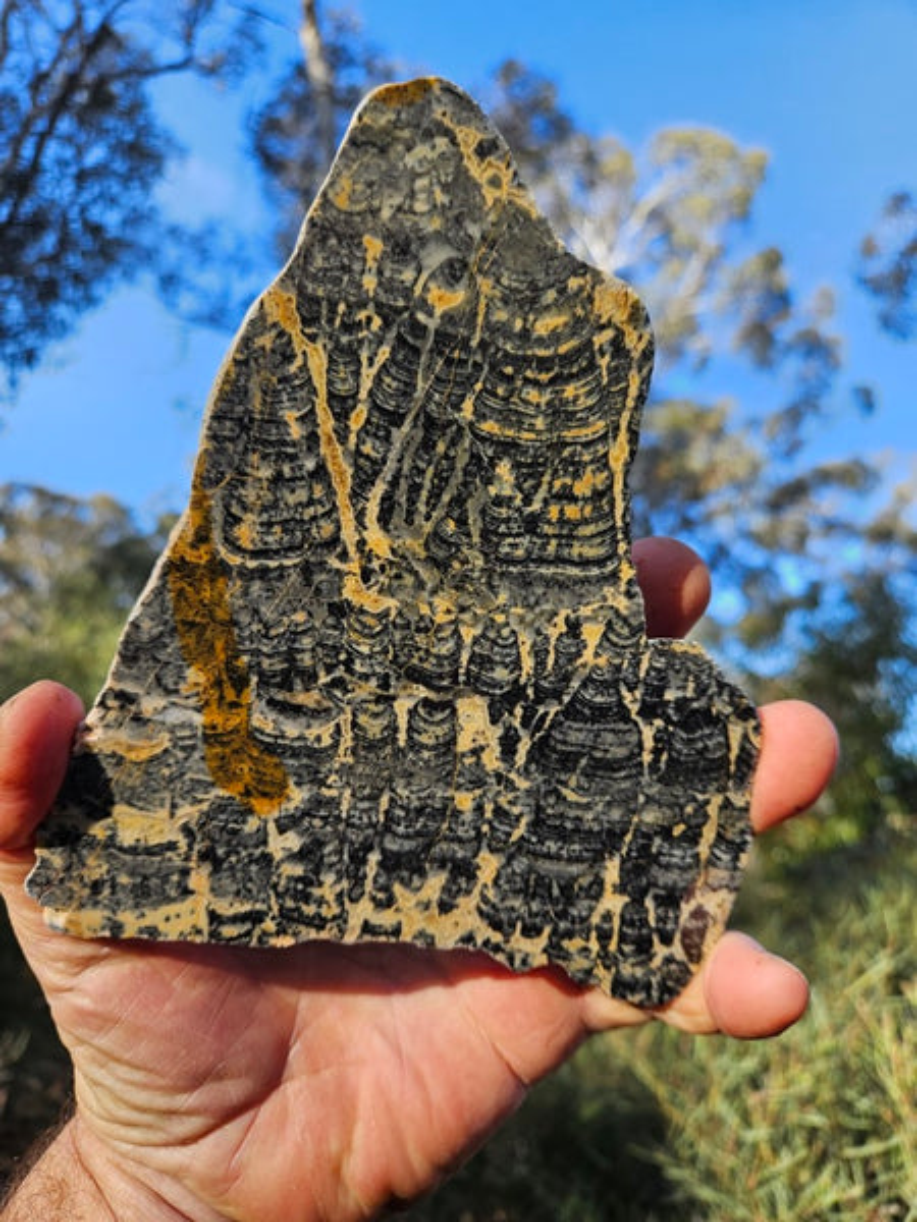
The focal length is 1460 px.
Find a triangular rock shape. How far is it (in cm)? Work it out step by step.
Pixel: (412, 618)
Edge pixels: (396, 935), (437, 80)
Size in the image = sqrt((437 - 396)^2 + (935 - 80)^2) = 856 px
Real size ≈ 14.5 cm
Distance from the camera = focal length * real size / size in the image = 1460 * 14.5 / 856 = 24.7 cm
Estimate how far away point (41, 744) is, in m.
0.23
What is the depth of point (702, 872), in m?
0.26
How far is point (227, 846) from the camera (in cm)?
24.7
